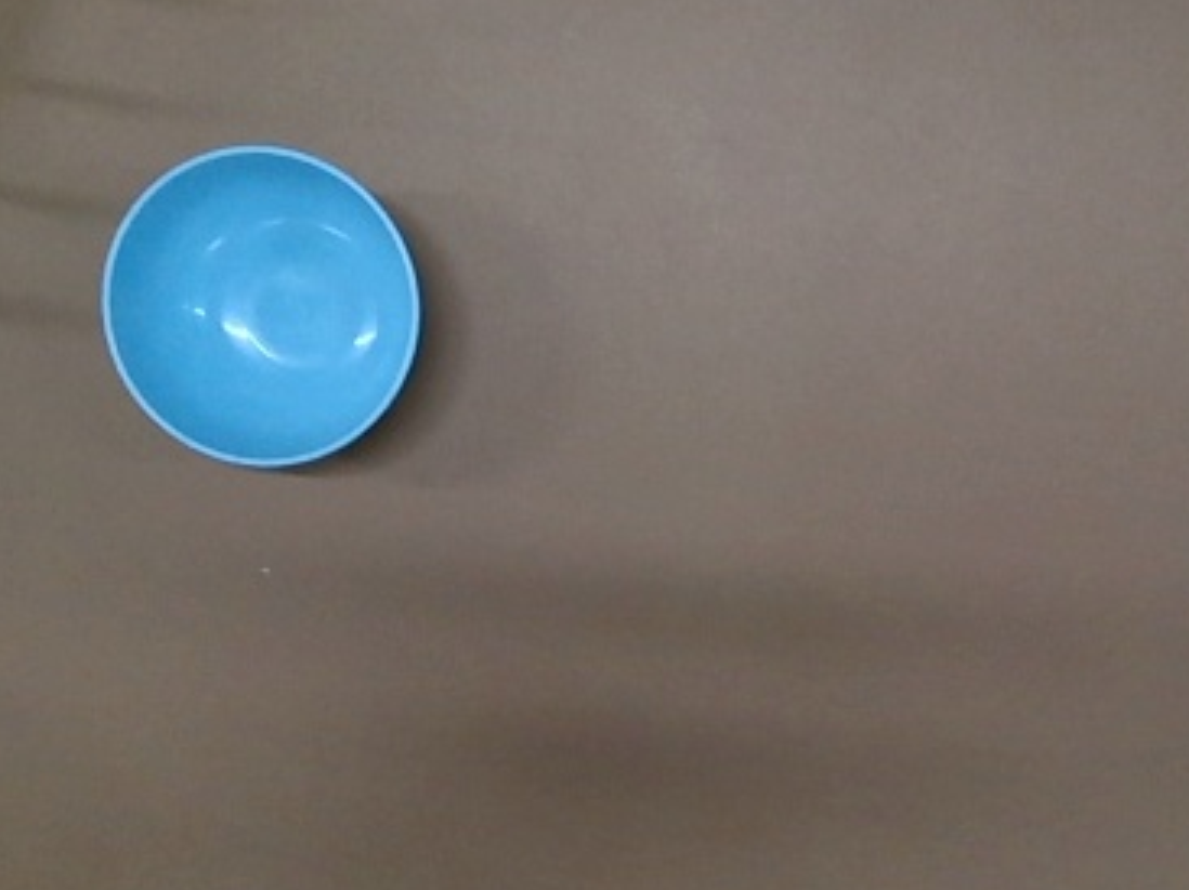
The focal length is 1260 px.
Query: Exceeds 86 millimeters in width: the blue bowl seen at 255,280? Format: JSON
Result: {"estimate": true}
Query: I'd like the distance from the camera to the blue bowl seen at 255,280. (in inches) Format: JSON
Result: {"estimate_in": 22.2}
